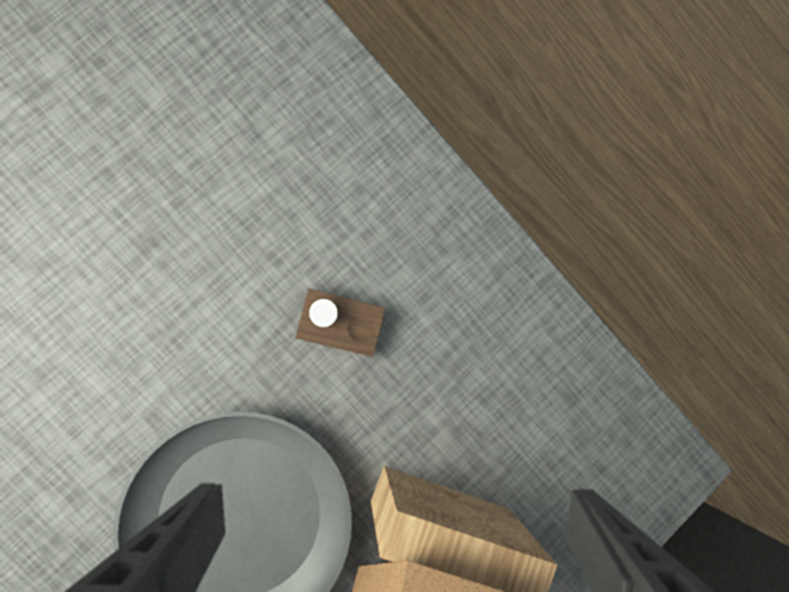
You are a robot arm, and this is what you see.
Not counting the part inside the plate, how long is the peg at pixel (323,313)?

Approx. 1.5 cm.

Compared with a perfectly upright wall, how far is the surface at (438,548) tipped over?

Approx. 90°.

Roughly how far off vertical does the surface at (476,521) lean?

Approx. 0°.

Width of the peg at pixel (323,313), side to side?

Approx. 2.2 cm.

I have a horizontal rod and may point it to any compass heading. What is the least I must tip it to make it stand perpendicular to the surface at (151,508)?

Approx. 61°.

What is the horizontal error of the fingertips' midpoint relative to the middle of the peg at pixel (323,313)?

Approx. 6.5 cm.

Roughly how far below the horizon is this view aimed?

Approx. 83°.

